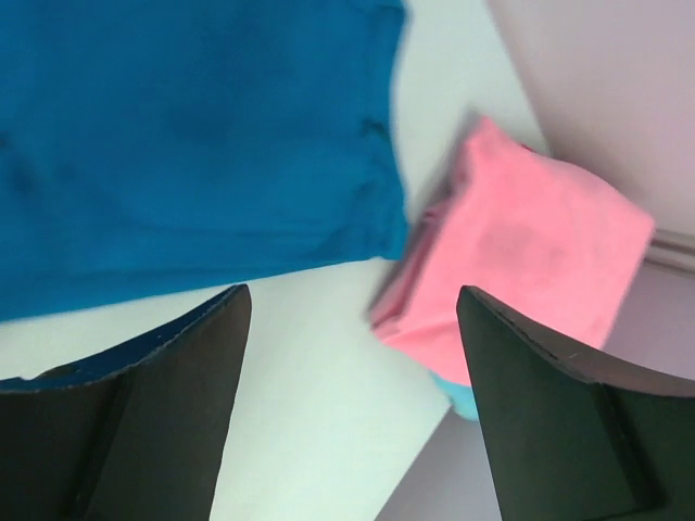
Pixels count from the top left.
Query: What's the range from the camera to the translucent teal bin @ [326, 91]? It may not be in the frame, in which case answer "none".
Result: none
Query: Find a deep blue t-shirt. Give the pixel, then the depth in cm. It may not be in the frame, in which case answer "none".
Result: [185, 141], 22.8cm
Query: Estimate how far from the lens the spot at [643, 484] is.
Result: 6.4cm
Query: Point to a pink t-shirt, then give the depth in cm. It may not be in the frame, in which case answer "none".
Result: [528, 256], 35.5cm
